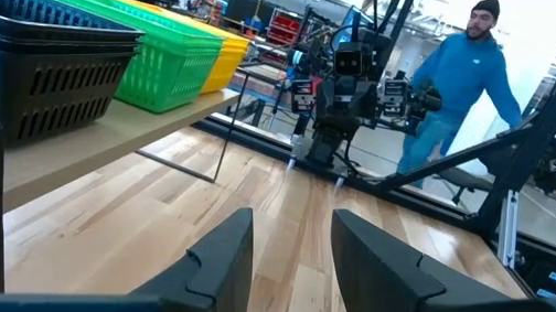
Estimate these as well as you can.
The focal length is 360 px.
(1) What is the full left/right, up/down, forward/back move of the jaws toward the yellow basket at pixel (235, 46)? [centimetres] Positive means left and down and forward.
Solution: (4.8, -4.2, 34.8)
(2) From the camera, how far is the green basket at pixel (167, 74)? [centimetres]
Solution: 28.1
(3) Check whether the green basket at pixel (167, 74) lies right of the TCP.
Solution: no
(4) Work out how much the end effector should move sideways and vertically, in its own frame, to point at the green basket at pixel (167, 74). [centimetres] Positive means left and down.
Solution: (8.9, -2.6)
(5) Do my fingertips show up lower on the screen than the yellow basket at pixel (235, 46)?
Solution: yes
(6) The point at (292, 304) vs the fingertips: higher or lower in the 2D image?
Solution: lower
